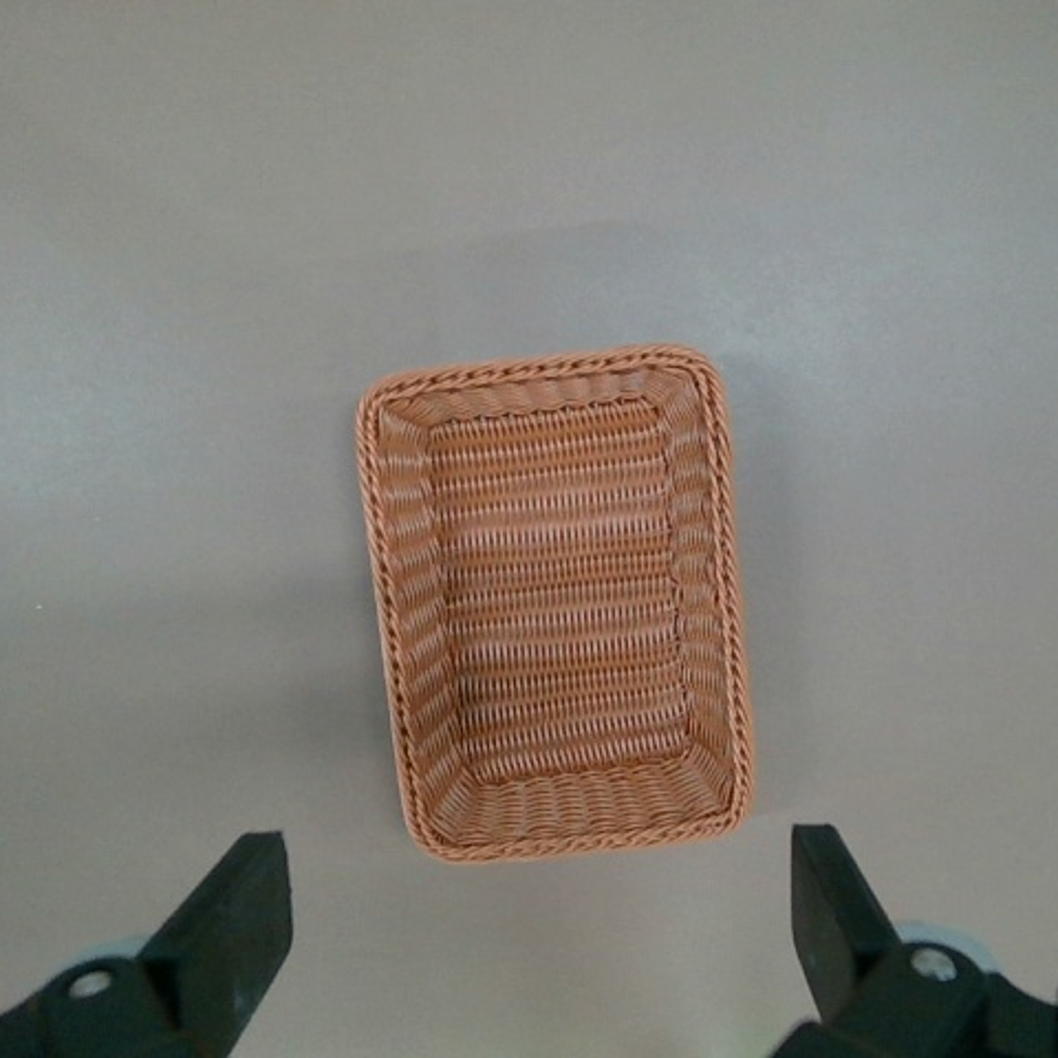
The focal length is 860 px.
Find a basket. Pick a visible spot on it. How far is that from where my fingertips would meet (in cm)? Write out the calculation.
Where the fingertips would meet: pixel (541, 843), depth ≈ 16.4 cm
Basket: pixel (545, 497), depth ≈ 62.2 cm
Ahead = object depth - fingertip depth = 62.2 - 16.4 = 45.8 cm
Right of the fingertips ≈ -2.7 cm
Down from the fingertips ≈ -8.6 cm
Straight-line distance = √(ahead² + right² + down²) = √(45.8² + (-2.7)² + (-8.6)²) = 46.7 cm
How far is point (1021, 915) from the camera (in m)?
0.657
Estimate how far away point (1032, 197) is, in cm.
59.4
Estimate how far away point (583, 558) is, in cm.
62.8
